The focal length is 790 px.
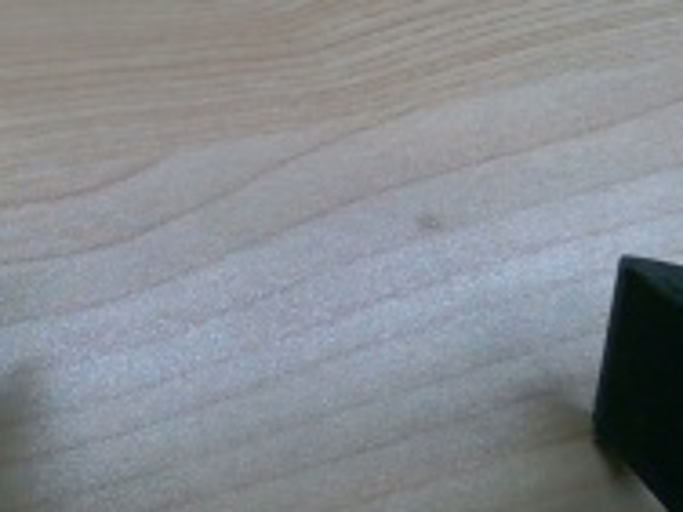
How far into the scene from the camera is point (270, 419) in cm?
11.0

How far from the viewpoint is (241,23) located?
0.140m

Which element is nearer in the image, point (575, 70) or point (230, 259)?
point (230, 259)

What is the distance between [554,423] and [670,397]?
0.107 ft

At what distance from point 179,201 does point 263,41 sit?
0.035 m

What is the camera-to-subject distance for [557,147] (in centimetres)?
13.6

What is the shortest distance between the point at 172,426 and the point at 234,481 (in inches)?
0.45

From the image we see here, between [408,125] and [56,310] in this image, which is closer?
[56,310]

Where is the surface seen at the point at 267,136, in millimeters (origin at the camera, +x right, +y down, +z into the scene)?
(-13, -20, 130)

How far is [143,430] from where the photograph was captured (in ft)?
0.350

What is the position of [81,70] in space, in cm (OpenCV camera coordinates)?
(-4.5, -3.2, 13.1)

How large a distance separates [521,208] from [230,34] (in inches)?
2.27

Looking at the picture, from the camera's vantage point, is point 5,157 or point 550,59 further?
point 550,59

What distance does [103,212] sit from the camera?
0.119 meters

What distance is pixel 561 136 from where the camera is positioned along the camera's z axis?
0.450 feet

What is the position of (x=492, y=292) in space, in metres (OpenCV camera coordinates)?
(0.022, 0.005, 0.123)

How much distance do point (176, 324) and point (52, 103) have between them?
4.5cm

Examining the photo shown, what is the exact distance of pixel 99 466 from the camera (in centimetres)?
10.4

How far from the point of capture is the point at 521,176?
13.2cm

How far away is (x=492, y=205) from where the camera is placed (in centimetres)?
12.9

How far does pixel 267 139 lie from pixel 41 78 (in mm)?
40
